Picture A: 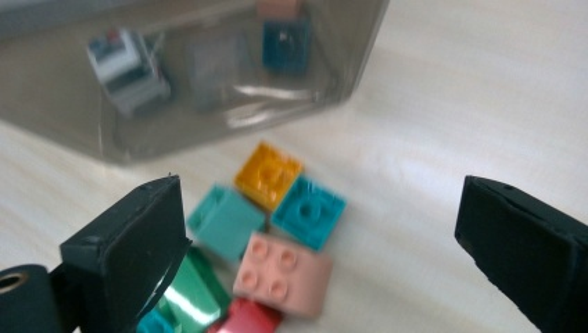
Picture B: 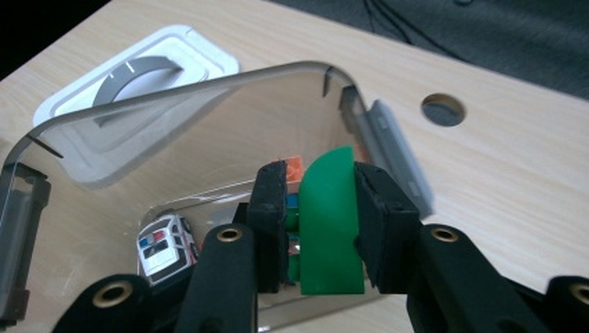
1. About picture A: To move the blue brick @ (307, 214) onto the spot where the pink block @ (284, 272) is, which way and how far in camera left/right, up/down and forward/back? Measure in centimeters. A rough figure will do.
1 left / 3 down / 1 back
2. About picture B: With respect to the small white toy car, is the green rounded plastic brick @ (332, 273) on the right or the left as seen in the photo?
right
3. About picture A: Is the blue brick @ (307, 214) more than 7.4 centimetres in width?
No.
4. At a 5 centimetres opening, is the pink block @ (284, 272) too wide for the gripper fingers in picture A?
No.
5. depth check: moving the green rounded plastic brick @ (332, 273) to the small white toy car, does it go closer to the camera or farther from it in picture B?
farther
